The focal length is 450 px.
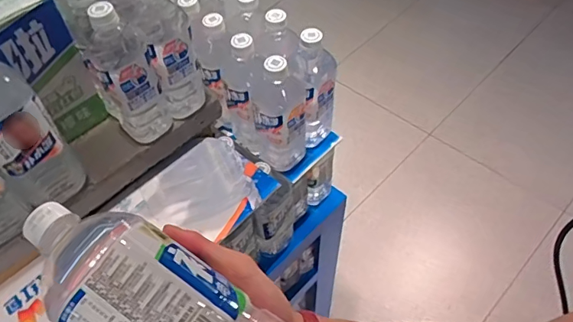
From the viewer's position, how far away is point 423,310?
169.4cm

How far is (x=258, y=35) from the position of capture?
0.758m

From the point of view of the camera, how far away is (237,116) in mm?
715

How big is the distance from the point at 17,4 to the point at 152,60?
6.34 inches

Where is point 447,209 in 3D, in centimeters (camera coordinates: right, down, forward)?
(72.2, 22.4, 206.4)

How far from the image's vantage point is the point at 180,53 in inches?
23.79

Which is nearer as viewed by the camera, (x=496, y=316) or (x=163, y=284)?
(x=163, y=284)

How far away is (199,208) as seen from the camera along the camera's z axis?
66.6 cm

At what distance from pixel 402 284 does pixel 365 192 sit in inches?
21.17

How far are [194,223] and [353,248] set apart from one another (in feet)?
4.246

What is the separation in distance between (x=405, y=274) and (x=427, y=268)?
98 mm

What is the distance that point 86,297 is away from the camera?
23.6 centimetres

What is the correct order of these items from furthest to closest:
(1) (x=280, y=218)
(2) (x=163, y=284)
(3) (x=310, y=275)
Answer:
(3) (x=310, y=275), (1) (x=280, y=218), (2) (x=163, y=284)

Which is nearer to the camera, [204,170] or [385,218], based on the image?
[204,170]

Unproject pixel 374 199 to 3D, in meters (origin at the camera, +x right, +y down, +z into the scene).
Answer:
(0.389, 0.174, 2.032)

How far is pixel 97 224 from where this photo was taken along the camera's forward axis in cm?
27.0

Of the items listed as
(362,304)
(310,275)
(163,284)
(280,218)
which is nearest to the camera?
(163,284)

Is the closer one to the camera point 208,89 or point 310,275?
point 208,89

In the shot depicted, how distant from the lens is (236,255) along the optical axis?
0.314 m

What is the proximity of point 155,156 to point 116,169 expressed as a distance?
2.49 inches

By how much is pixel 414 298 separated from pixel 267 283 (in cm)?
156.6

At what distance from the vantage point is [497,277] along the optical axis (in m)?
1.806

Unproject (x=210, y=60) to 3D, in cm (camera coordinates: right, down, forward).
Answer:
(-12.3, -16.0, 73.7)
